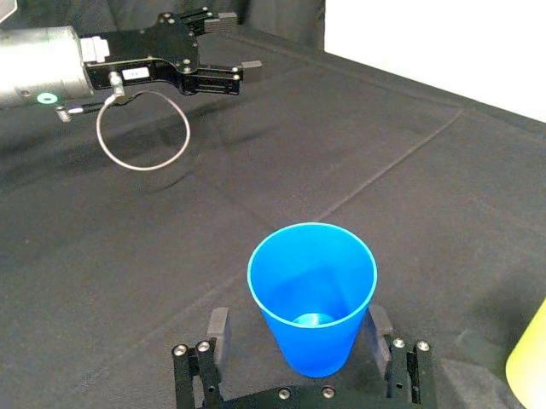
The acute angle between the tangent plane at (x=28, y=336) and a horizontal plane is 0 deg.
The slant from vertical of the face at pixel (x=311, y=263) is 6 deg.
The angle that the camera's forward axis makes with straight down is 47 deg.
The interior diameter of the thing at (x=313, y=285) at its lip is 0.059 m.
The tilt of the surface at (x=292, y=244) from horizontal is 82 deg.
